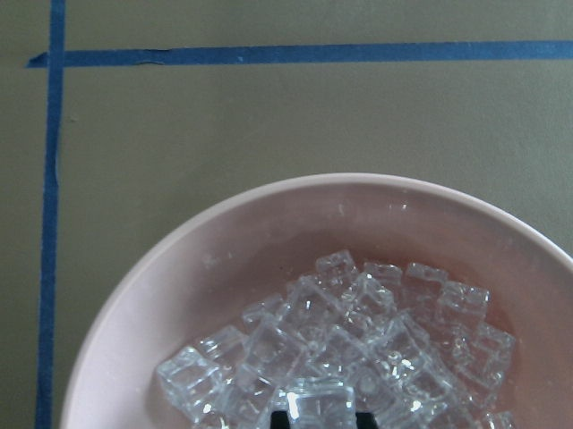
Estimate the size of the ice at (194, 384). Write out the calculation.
Real span: about 2.8 cm
Edges: (167, 361), (213, 400)
Span in the image = sqrt((213 - 167)^2 + (400 - 361)^2) = 60 px
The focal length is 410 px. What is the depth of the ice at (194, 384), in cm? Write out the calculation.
Distance = focal length * real span / span in the image = 410 * 2.8 / 60 = 19.1 cm
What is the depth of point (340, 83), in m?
0.24
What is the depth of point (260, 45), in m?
0.24
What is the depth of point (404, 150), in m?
0.23
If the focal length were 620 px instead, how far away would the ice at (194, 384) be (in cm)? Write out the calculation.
Distance = focal length * real span / span in the image = 620 * 2.8 / 60 = 28.9 cm
